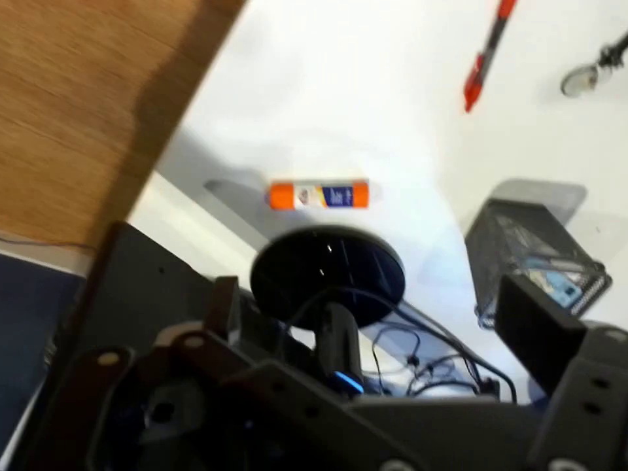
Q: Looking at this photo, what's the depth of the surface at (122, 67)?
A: 121.2 centimeters
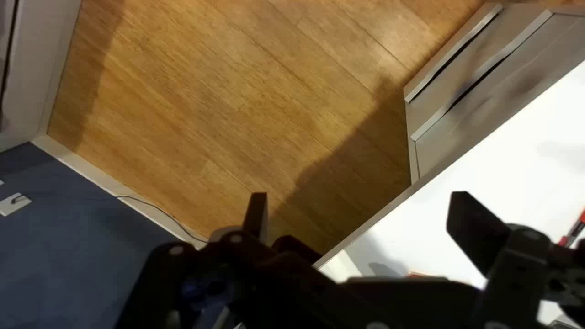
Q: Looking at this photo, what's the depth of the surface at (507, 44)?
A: 69.4 centimeters
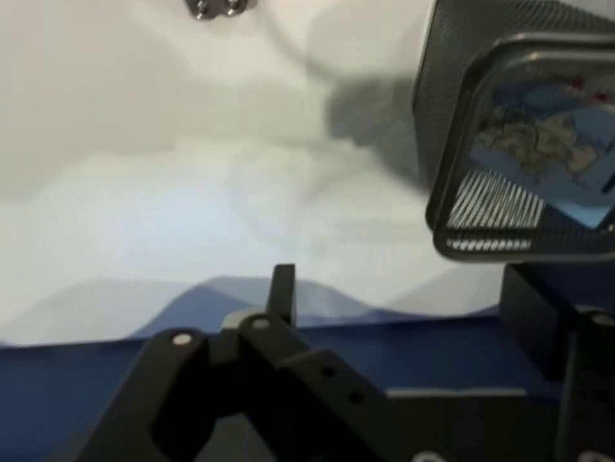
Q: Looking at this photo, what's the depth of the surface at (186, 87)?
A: 28.4 centimeters
